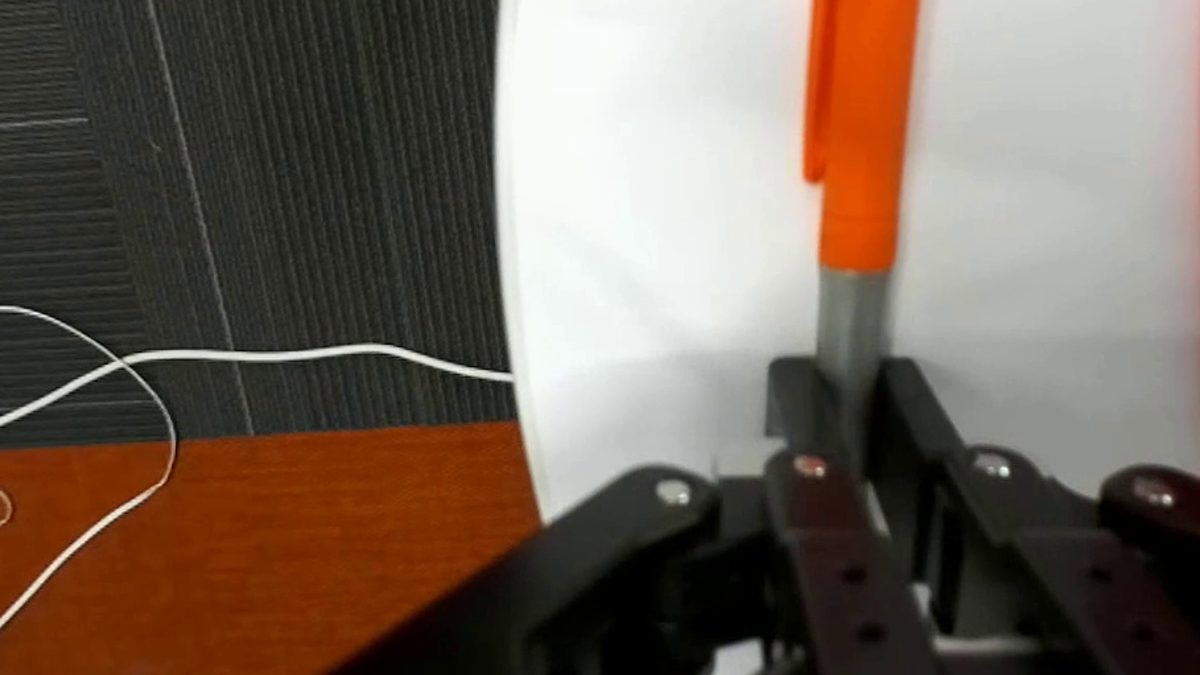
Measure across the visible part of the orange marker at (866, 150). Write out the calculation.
Real size: about 1.6 cm
Opposite edges: (804, 145), (903, 154)
Size in the image = sqrt((903 - 804)^2 + (154 - 145)^2) = 99 px
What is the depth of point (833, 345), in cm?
16.7
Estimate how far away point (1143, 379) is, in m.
0.175
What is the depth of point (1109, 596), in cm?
9.4
